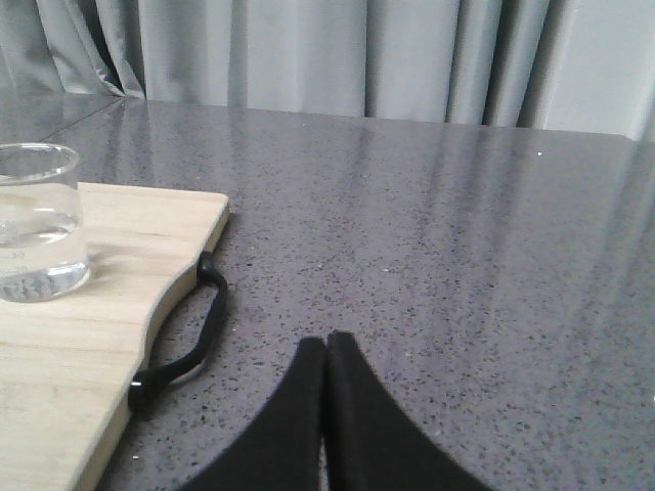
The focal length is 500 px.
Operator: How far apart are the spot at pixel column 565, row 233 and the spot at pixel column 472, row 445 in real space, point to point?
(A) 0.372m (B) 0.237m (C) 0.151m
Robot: B
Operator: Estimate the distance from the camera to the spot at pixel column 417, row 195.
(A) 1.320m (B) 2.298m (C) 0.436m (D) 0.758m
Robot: C
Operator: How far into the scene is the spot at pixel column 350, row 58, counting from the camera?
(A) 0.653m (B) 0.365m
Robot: A
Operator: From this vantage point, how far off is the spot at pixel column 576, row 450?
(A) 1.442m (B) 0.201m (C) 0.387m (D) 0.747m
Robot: B
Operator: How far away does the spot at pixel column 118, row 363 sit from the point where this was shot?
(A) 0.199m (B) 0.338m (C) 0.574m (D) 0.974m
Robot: A
